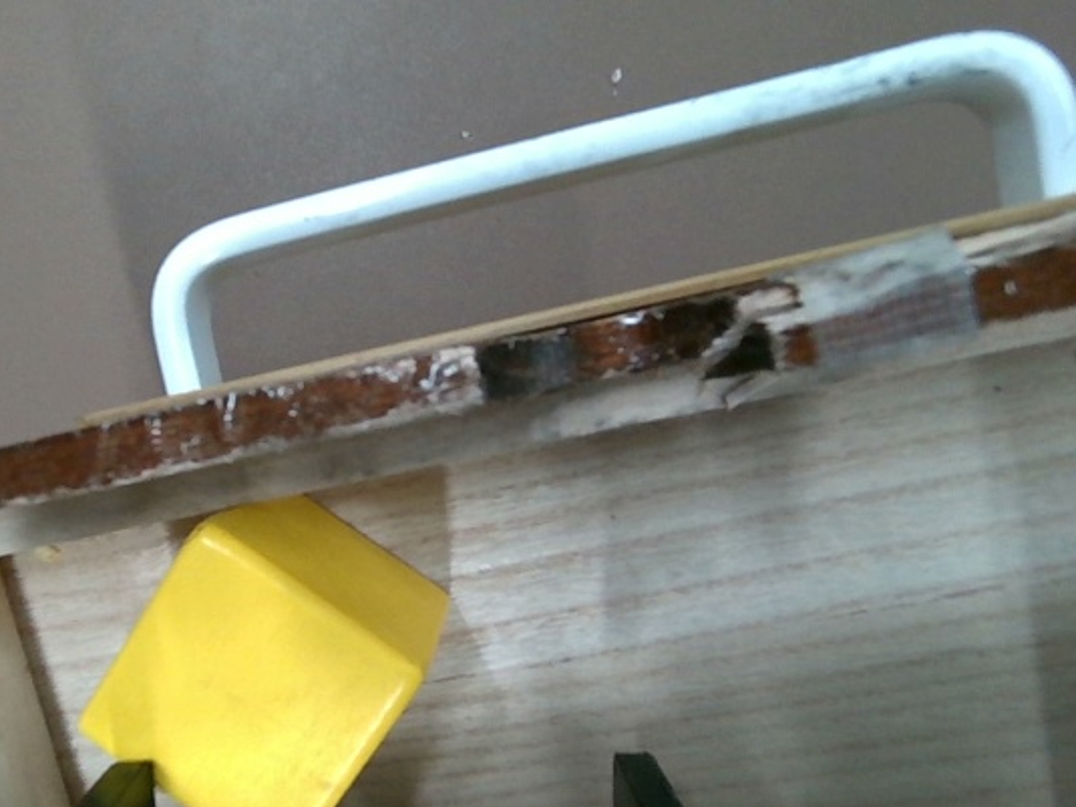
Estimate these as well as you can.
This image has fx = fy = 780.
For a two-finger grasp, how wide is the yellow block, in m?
~0.048 metres.
